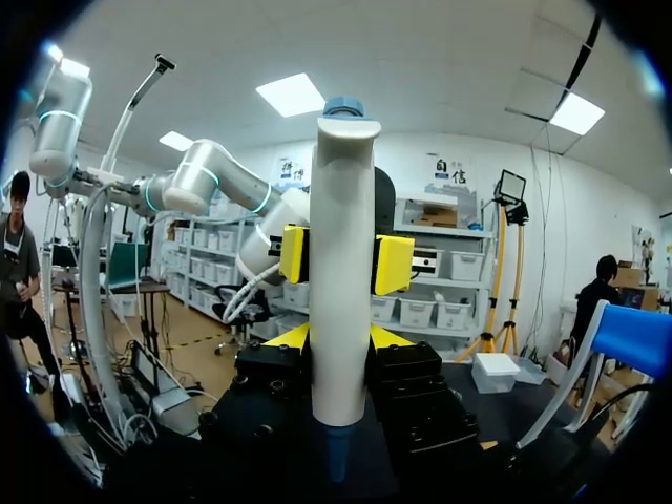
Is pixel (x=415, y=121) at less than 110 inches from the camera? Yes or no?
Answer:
Yes.
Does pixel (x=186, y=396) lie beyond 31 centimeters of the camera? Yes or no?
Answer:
Yes.
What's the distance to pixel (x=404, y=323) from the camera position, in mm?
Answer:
Looks like 1687 millimeters.
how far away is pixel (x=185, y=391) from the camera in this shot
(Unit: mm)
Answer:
I'd say 685 millimeters.
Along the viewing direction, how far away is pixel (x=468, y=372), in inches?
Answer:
Pixel (x=468, y=372) sits about 19.3 inches away.
